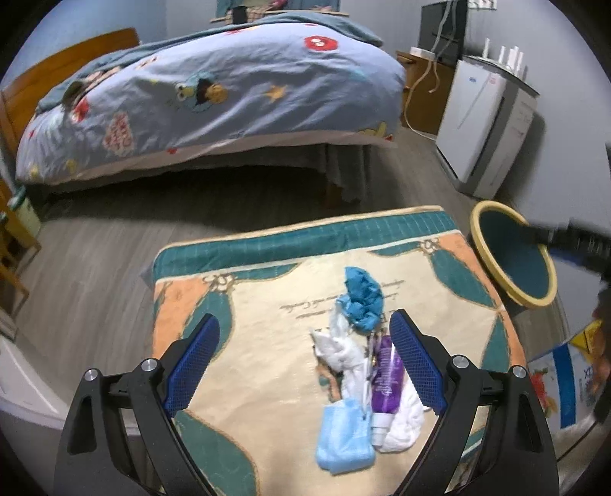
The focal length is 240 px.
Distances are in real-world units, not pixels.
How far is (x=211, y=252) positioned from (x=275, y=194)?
48.7 centimetres

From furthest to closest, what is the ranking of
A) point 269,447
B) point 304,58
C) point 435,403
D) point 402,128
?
point 402,128
point 304,58
point 269,447
point 435,403

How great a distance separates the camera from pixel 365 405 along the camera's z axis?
7.83 inches

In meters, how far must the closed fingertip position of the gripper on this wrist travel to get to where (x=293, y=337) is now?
0.148

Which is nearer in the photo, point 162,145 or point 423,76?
point 162,145

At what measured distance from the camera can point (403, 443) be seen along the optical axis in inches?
6.64

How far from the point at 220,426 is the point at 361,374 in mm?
163

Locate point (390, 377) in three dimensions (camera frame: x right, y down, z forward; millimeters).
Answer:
(88, 130, 209)

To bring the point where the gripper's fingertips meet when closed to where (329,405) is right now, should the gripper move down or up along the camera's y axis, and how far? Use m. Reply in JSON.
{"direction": "down", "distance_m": 0.123}

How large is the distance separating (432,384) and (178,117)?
2.261ft

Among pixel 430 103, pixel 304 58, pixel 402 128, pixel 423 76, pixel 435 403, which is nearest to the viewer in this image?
pixel 435 403

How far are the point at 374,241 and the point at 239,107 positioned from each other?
423 mm

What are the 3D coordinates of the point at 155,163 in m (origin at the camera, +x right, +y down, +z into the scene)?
(-0.446, -0.264, 0.561)

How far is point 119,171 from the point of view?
0.581m

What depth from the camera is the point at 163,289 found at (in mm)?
285

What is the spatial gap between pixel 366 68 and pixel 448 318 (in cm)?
48.7

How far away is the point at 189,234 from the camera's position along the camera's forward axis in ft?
2.129

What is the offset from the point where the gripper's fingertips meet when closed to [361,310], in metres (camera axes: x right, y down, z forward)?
(0.065, 0.033, 0.132)

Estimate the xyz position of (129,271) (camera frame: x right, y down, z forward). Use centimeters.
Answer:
(-53.0, 5.9, 55.9)

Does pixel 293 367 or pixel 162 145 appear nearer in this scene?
pixel 293 367

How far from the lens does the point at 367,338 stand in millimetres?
262

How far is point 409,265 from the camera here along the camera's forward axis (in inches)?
12.82

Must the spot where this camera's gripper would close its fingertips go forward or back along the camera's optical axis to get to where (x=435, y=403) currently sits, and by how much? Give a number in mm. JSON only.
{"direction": "back", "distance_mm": 73}

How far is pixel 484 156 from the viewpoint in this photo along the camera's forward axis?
0.688m

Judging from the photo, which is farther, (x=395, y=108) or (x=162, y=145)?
(x=162, y=145)

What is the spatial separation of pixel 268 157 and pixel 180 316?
0.464m

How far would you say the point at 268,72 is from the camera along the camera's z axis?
405 mm
